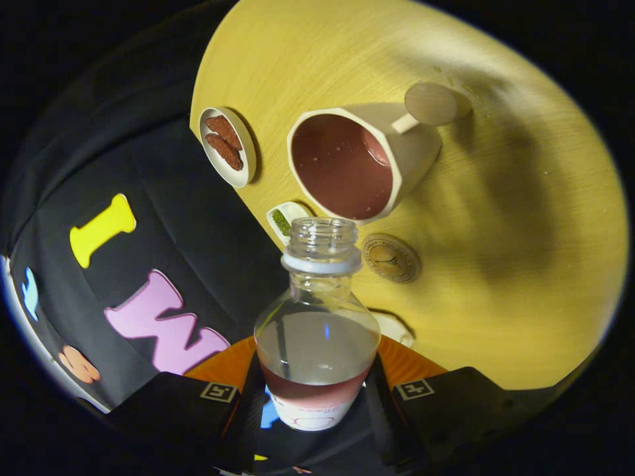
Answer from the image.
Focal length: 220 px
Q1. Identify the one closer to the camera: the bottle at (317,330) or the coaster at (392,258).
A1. bottle

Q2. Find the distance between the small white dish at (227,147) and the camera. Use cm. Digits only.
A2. 37

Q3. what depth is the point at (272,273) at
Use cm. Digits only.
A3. 64

